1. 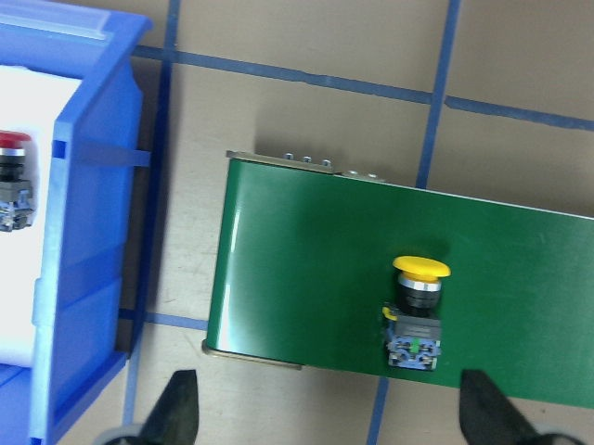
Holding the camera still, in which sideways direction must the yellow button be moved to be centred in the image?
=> Left.
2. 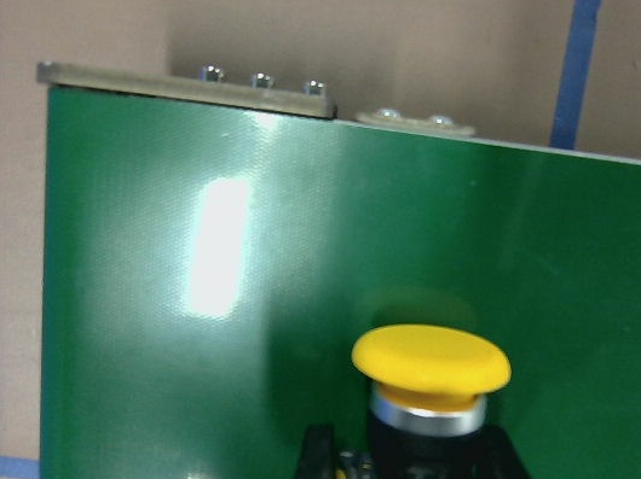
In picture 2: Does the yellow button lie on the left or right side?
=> Right.
